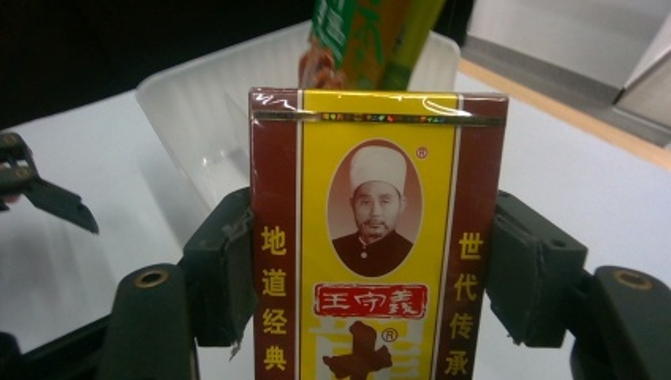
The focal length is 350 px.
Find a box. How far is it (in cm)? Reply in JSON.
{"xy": [375, 162], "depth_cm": 8.0}
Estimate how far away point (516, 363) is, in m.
0.202
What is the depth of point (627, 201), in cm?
27.8
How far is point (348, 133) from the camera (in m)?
0.079
